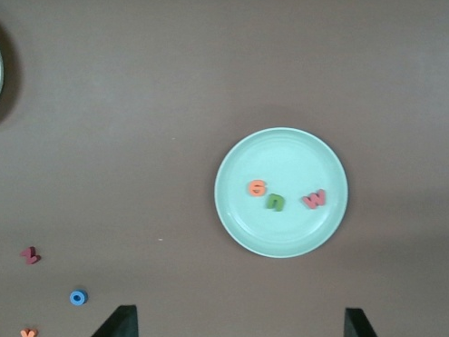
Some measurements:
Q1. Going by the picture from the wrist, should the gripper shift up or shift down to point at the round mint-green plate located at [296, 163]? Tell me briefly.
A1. Should be up.

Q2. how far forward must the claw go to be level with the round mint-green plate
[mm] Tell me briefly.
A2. Looks like 383 millimeters.

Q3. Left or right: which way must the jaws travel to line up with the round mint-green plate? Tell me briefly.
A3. Right, judging by the image.

